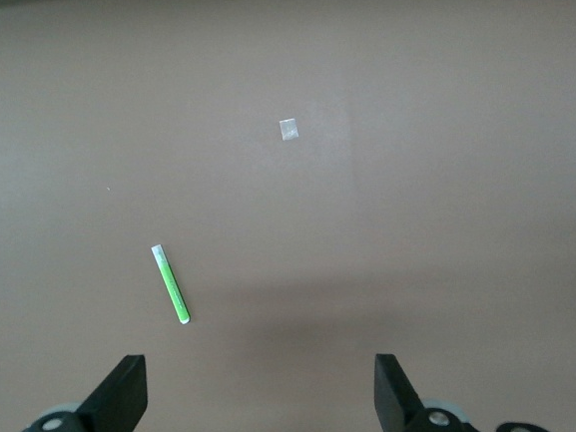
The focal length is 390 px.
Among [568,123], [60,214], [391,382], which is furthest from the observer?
[60,214]

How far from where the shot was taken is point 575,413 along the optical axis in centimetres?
58.5

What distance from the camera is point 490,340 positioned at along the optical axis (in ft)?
1.926

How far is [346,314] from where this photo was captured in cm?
60.1

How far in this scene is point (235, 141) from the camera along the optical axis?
59.5 cm

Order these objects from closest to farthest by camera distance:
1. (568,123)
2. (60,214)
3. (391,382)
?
(391,382) → (568,123) → (60,214)

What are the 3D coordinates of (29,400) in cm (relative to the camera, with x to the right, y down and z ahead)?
(-44.2, 31.6, 65.3)

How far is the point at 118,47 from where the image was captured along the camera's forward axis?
1.962 ft

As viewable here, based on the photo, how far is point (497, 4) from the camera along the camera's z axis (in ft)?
1.810

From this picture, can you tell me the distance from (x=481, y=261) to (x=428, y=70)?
0.296 m

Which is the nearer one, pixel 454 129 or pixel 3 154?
pixel 454 129

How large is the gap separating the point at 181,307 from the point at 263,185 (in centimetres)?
23.5

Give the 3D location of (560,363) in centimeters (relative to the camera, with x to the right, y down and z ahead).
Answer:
(41.2, 22.3, 58.1)

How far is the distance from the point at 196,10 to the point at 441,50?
0.372 metres

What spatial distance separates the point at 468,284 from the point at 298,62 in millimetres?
422

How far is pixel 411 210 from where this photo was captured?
58.3 centimetres

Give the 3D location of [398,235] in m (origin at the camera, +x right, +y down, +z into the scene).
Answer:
(0.168, 0.030, 0.587)

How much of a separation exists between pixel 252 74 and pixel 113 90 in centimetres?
22.2

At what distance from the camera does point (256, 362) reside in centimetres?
61.7

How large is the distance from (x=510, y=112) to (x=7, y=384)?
92.2 cm

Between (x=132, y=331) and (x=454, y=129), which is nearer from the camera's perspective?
(x=454, y=129)

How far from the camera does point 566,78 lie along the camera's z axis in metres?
0.552
